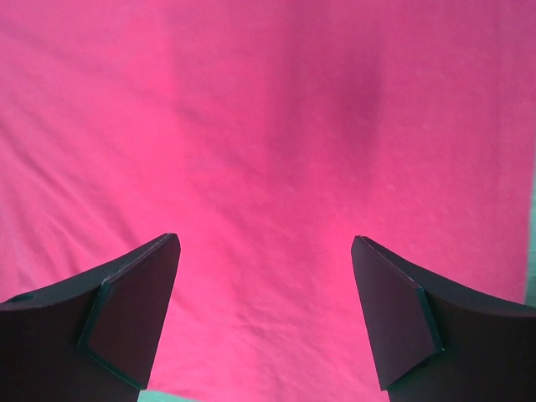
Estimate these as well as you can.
Question: Determine if the end effector, advanced 8 centimeters along its pointing direction, would still be short of the red cloth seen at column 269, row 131. Yes or no?
Answer: Yes.

Question: For this frame, decide whether the end effector is aligned with the red cloth to within 4 centimeters. Yes or no?
Answer: Yes.

